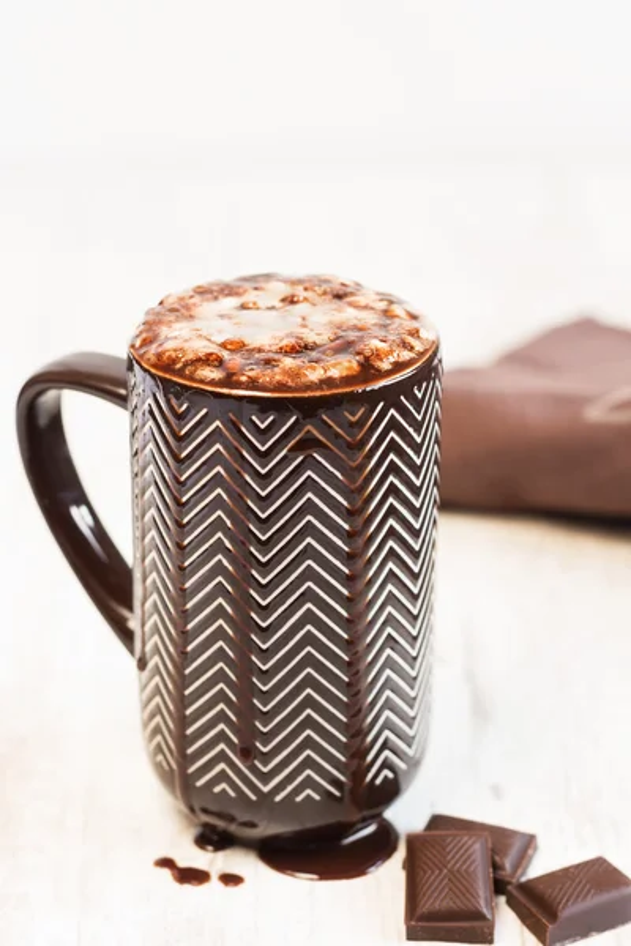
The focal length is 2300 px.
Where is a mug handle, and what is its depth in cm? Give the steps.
Location: (68, 484)
Edges: (52, 361), (131, 651)
Size in the image = √((131 - 52)² + (651 - 361)²) = 301 px
True size ≈ 8.9 cm
Distance from the camera = focal length · true size / size in the image = 2300 · 8.9 / 301 = 68.0 cm
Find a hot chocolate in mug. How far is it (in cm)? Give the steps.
Location: (268, 544)
Edges: (240, 279), (302, 847)
Size in the image = √((302 - 240)² + (847 - 279)²) = 571 px
True size ≈ 15.7 cm
Distance from the camera = focal length · true size / size in the image = 2300 · 15.7 / 571 = 63.2 cm
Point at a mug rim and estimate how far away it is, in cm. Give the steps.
Location: (289, 394)
Edges: (131, 360), (437, 357)
Size in the image = √((437 - 131)² + (360 - 357)²) = 306 px
True size ≈ 8.3 cm
Distance from the camera = focal length · true size / size in the image = 2300 · 8.3 / 306 = 62.4 cm
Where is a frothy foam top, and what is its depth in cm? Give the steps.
Location: (283, 336)
Edges: (134, 336), (434, 333)
Size in the image = √((434 - 134)² + (336 - 333)²) = 300 px
True size ≈ 8.1 cm
Distance from the camera = focal length · true size / size in the image = 2300 · 8.1 / 300 = 62.1 cm
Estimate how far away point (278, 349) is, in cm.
61.3
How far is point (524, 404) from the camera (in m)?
0.860
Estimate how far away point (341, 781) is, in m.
0.656
